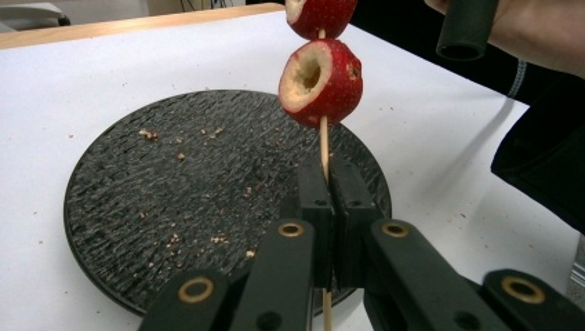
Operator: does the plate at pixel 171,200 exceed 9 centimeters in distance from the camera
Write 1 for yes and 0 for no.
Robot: 1
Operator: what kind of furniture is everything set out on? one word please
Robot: table
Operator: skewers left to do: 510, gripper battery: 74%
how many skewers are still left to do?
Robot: there are 510 skewers left to do.
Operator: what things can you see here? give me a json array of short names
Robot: ["gripper", "wooden skewer", "red fruits", "round black plate", "crumbs", "white table", "hand", "dark tube"]
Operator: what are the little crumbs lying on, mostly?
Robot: most of the crumbs are on the round black plate.
